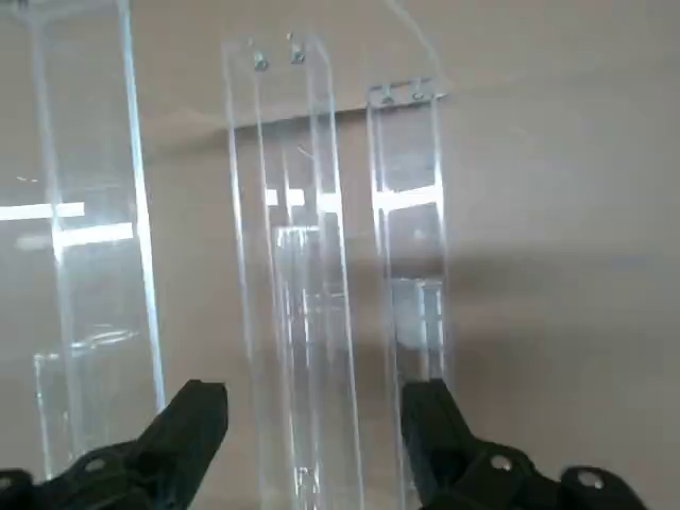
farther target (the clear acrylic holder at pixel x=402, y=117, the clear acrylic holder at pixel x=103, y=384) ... clear acrylic holder at pixel x=103, y=384
